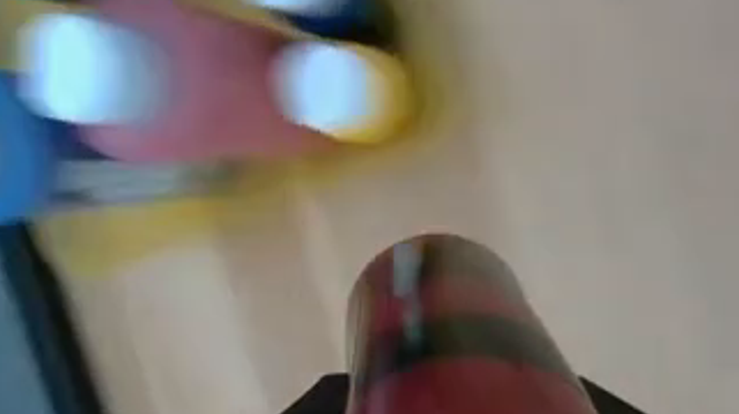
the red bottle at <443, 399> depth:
7.0 centimeters.
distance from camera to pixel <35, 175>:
24.3 centimeters.
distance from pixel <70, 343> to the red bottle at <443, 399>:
37.6 centimeters.
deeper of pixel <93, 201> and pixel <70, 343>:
Pixel <70, 343>.
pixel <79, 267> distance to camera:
40.1 centimeters.
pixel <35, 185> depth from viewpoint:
24.4 centimeters.
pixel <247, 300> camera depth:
37.2 centimeters.
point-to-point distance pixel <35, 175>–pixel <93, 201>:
3.6 centimeters.
